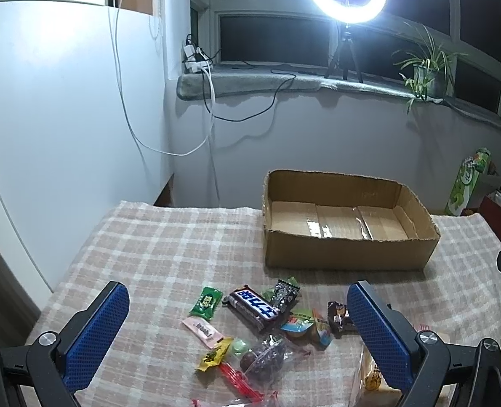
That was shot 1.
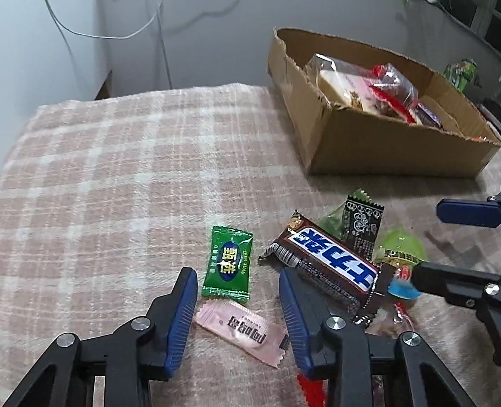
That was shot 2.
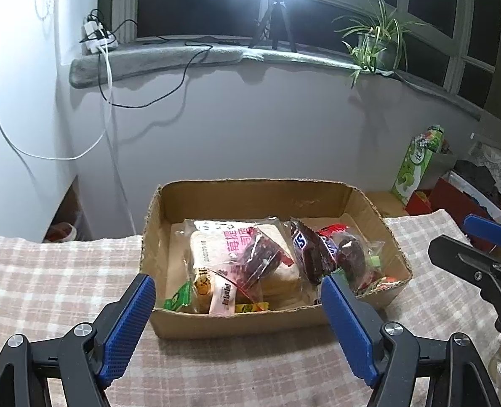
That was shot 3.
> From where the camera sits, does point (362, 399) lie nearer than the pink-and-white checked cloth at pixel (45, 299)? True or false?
true
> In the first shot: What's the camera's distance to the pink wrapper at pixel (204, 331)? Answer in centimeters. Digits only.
24.7
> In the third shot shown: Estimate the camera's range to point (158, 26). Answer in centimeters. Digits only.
104.8
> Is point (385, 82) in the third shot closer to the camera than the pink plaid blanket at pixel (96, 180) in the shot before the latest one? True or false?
false
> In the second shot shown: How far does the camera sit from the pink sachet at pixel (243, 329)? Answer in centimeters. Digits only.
11.9
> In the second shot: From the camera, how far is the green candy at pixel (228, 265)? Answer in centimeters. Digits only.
14.1
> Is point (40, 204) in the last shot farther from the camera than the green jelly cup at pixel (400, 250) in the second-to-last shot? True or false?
true
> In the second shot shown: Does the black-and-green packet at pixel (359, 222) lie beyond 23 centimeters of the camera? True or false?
false
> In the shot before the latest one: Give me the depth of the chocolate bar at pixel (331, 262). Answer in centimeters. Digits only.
13.1
